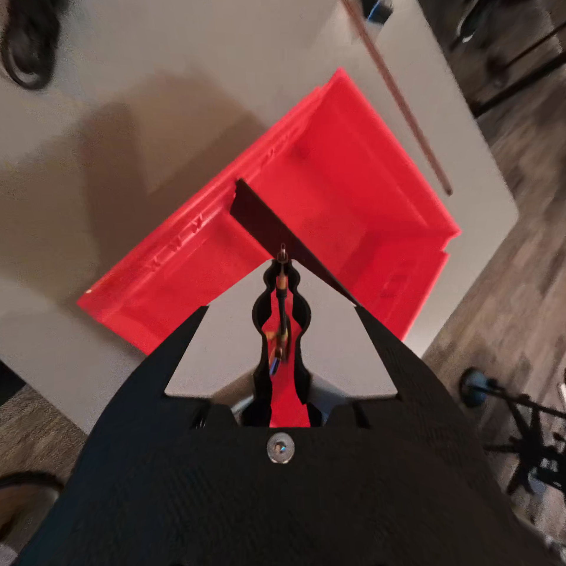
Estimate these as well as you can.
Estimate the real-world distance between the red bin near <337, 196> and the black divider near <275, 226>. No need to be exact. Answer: 157 mm.
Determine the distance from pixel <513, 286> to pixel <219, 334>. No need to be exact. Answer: 2387 mm.
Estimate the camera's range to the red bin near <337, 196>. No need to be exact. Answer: 328 mm.
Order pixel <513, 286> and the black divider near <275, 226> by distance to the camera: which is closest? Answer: The black divider near <275, 226>.
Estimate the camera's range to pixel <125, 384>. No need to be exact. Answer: 67 mm.
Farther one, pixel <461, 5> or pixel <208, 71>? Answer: Pixel <461, 5>.
